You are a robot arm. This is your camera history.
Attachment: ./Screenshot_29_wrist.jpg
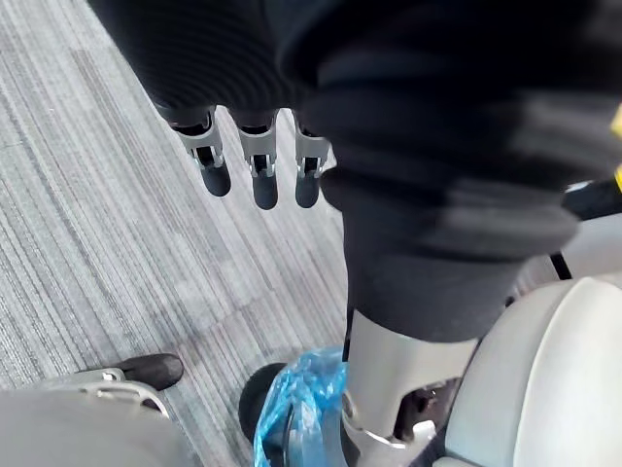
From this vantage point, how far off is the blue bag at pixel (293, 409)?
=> 37.2 centimetres or so.
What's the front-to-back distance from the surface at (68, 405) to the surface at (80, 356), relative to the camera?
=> About 27.2 centimetres further away.
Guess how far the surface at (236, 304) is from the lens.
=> Approximately 62.2 centimetres.
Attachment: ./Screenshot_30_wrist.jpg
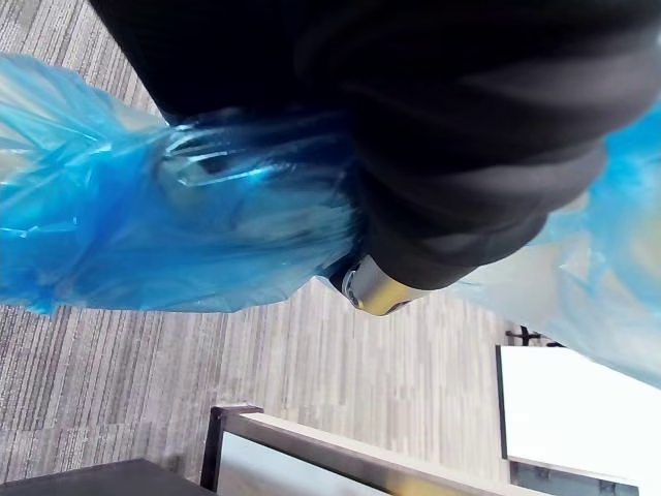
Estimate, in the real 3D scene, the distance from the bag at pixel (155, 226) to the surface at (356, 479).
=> Around 45.4 centimetres, point to point.
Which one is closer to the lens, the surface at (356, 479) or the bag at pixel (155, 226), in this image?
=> The closer one is the bag at pixel (155, 226).
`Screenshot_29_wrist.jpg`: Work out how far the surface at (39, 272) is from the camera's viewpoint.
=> The camera is 47.8 centimetres from the surface at (39, 272).
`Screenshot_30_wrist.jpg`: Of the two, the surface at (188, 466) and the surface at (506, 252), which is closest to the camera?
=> The surface at (506, 252) is nearer.
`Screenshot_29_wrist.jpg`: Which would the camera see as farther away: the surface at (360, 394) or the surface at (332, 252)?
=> I think the surface at (332, 252).
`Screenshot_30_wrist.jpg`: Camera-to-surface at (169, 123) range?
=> That's 9.4 centimetres.
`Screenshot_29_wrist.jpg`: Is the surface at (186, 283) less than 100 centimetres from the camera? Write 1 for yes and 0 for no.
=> 1
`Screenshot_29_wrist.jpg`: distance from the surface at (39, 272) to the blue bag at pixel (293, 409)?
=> 46.4 centimetres or so.
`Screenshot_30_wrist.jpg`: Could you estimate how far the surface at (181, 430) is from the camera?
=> Around 61.2 centimetres.
